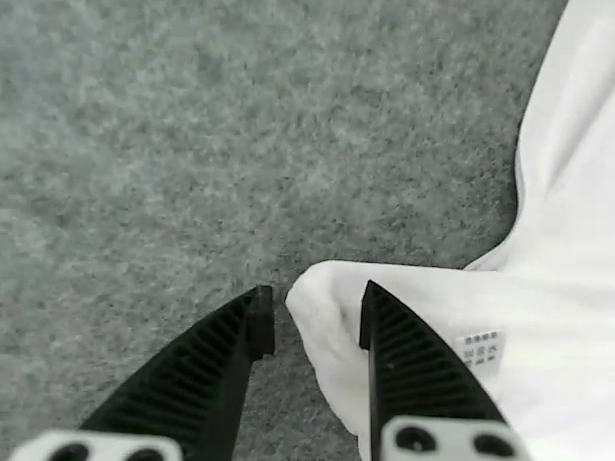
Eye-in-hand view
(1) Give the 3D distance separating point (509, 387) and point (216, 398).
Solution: approximately 12.1 cm
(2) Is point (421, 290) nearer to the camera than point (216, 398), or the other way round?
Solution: point (216, 398)
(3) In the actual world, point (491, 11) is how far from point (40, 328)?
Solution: approximately 17.9 cm
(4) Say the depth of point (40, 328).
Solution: approximately 14.4 cm
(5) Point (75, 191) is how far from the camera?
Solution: approximately 13.6 cm
